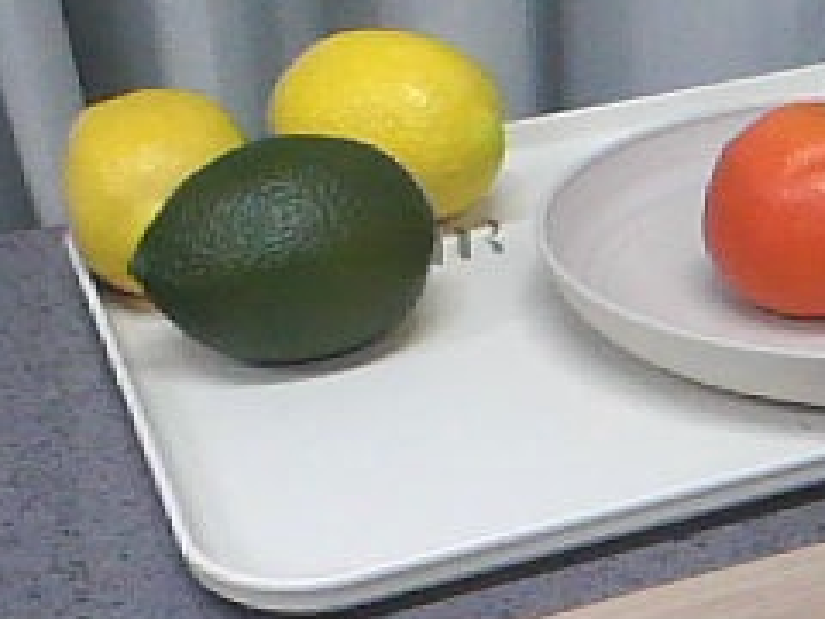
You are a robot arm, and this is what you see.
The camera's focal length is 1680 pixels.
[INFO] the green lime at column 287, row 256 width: 7 centimeters
